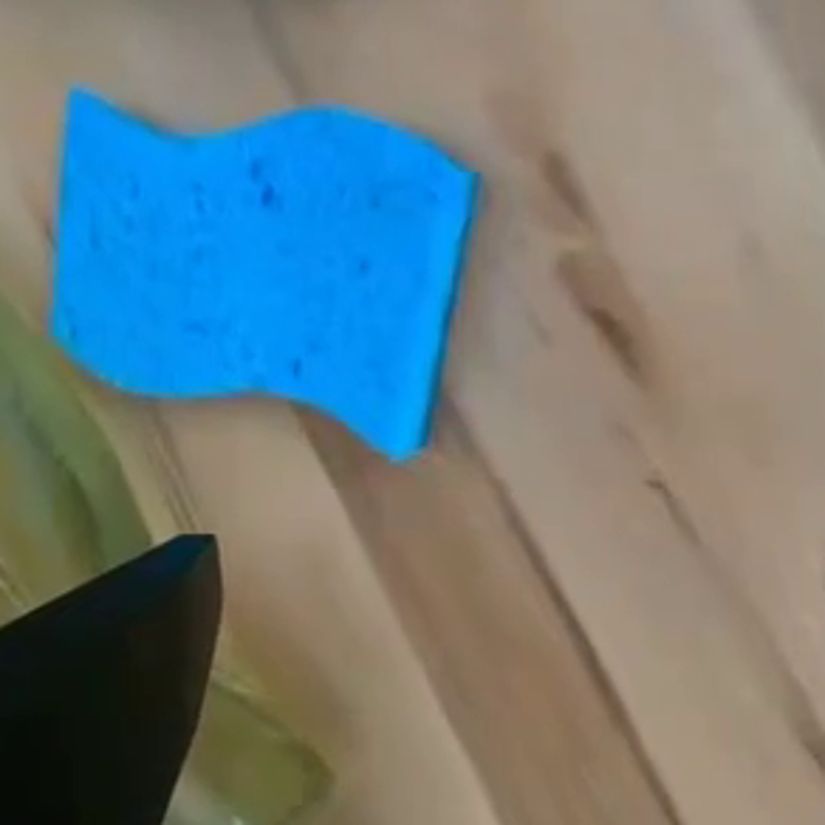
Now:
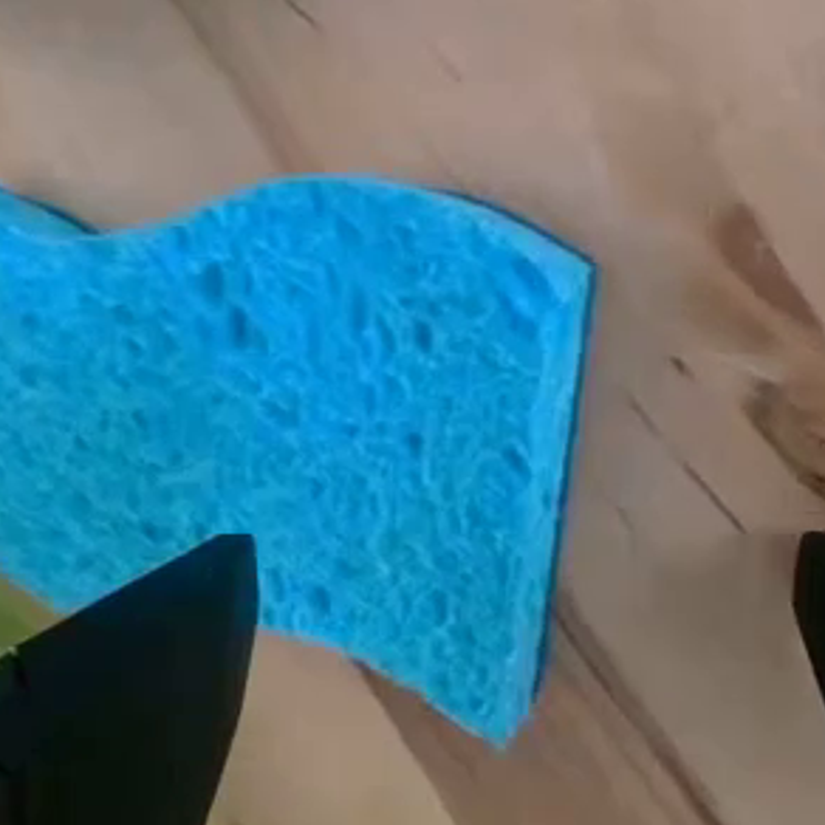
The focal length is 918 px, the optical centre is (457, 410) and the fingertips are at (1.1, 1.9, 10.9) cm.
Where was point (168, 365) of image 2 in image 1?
[220, 219]
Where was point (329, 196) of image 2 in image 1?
[331, 124]
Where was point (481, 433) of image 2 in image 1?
[405, 266]
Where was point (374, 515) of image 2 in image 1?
[337, 314]
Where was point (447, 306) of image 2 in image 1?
[393, 189]
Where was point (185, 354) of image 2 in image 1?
[231, 213]
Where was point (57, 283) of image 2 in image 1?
[156, 164]
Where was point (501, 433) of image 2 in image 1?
[415, 264]
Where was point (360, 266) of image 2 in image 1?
[344, 165]
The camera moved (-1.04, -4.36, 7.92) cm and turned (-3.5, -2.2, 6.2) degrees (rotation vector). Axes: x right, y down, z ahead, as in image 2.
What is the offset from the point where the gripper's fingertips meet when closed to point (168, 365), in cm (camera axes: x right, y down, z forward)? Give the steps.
Match in image 1: (220, 219)
Lens distortion: small
With the camera's turn undone = (220, 219) rotated by (3.5, 2.2, -6.2) degrees = (232, 187)
Disparity in y = 187 − 365 = -178 px
Pixels from centre = 187 − 410 = -223 px
Depth = (focal length × move down − pixels from centre × move ahead) / disparity = (918 × (-4.36) − (-223) × 7.92) / (-178) = (-4002.48 − (-1766.16)) / (-178) = -2236.32 / (-178) = 12.6 cm
Right of the camera = (x − centre x) × depth / focal length = (168 − 457) × 12.6 / 918 = -4.0 cm
Down from the camera = (y − centre y) × depth / focal length = (365 − 410) × 12.6 / 918 = -0.6 cm
From the fingertips = (right, down, depth) − fingertips = (-4.0, -0.6, 12.6) − (1.1, 1.9, 10.9) = (-5.1, -2.5, 1.7) cm
Is that point where the fingertips would close? no
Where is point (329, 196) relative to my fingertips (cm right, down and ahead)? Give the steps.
Match in image 1: (331, 124)
Lens distortion: small
With the camera's turn undone = (331, 124) rotated by (3.5, 2.2, -6.2) degrees = (331, 77)
Disparity in y = 77 − 196 = -119 px
Pixels from centre = 77 − 410 = -333 px
Depth = (focal length × move down − pixels from centre × move ahead) / disparity = (918 × (-4.36) − (-333) × 7.92) / (-119) = (-4002.48 − (-2637.36)) / (-119) = -1365.12 / (-119) = 11.5 cm
Right of the camera = (x − centre x) × depth / focal length = (329 − 457) × 11.5 / 918 = -1.6 cm
Down from the camera = (y − centre y) × depth / focal length = (196 − 410) × 11.5 / 918 = -2.7 cm
From the fingertips = (right, down, depth) − fingertips = (-1.6, -2.7, 11.5) − (1.1, 1.9, 10.9) = (-2.7, -4.6, 0.6) cm
Is that point where the fingertips would close? no
